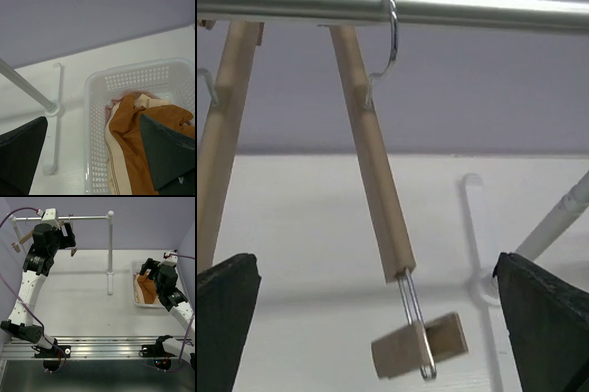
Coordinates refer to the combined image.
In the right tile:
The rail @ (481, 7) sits 12.3cm from the gripper's fingertips.
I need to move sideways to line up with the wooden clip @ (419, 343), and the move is 1.7cm to the right.
